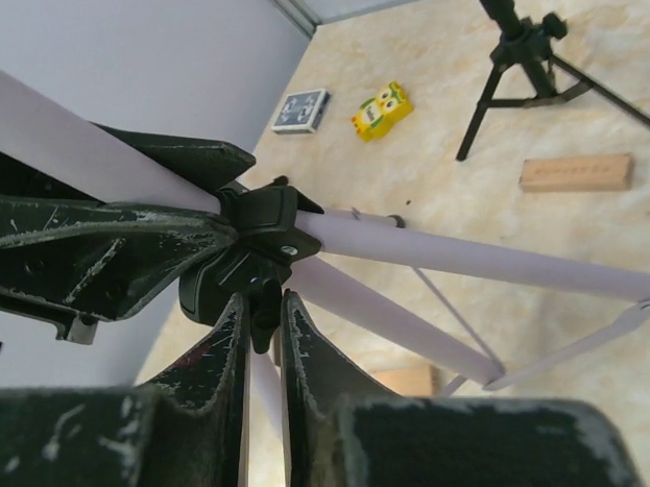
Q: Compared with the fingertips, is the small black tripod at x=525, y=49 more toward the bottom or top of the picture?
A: top
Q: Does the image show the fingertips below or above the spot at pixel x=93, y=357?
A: above
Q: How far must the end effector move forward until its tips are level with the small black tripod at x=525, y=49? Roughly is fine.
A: approximately 25 centimeters
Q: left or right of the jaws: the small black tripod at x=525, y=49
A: right
